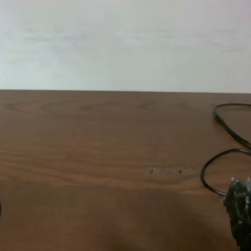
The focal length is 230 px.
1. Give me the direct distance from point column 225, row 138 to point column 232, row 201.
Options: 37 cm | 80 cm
37 cm
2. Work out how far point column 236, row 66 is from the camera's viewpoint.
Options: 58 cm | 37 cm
58 cm
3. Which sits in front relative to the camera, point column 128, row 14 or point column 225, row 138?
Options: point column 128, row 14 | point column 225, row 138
point column 225, row 138
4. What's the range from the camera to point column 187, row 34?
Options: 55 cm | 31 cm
55 cm
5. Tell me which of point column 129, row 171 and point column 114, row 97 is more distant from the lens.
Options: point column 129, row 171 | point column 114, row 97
point column 114, row 97
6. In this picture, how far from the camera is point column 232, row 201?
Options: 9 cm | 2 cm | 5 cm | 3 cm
9 cm
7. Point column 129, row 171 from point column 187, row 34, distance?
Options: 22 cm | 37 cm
37 cm
